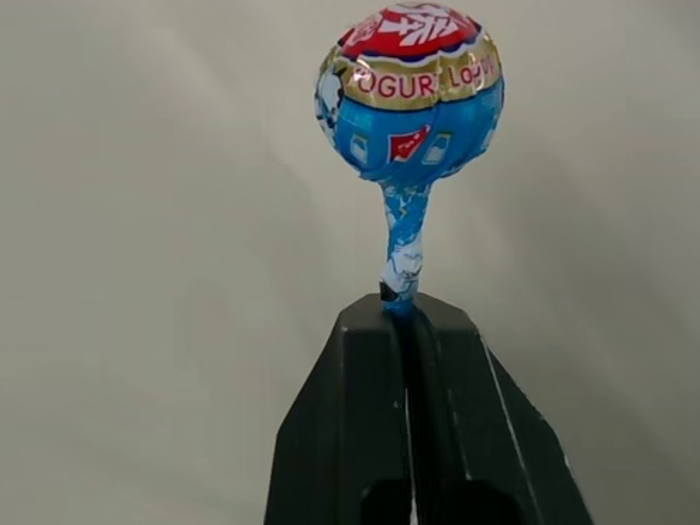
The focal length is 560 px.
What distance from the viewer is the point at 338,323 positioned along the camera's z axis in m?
0.080

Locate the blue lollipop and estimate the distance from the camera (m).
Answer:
(410, 90), 0.076 m

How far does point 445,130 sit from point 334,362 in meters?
0.036

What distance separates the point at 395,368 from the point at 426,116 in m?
0.035

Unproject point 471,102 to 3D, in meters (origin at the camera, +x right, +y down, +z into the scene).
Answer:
(0.017, -0.023, 0.078)

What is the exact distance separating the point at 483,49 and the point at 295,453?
62 millimetres

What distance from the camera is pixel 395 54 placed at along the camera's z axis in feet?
0.256

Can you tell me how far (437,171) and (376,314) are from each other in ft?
0.075

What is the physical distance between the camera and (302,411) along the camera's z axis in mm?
67

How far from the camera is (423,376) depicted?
7.1 cm

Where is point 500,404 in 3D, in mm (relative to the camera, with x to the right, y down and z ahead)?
(18, 17, 66)

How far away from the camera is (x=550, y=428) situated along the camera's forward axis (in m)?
0.065

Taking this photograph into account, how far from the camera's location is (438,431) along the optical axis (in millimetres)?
64

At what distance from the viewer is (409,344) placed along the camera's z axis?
0.262 feet

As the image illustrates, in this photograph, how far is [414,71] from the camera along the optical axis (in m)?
0.077
